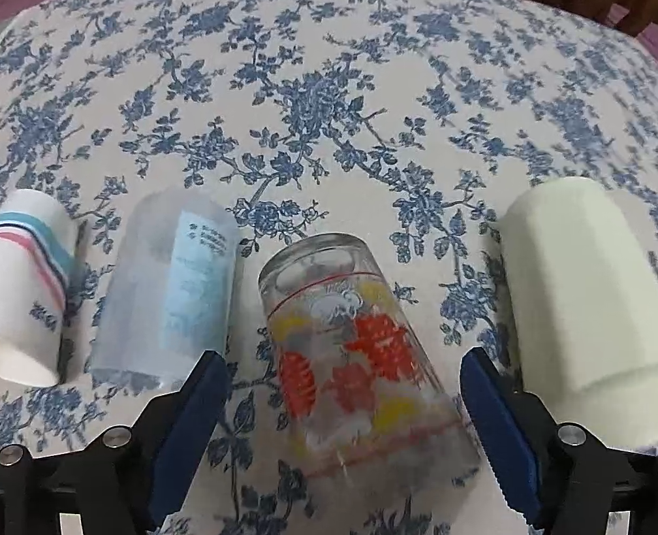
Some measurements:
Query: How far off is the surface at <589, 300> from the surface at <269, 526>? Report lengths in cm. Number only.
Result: 16.7
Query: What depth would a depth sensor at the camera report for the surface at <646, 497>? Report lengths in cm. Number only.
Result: 5.2
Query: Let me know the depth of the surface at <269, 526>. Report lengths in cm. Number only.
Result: 15.1
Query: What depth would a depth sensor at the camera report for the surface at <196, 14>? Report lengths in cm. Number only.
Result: 33.4
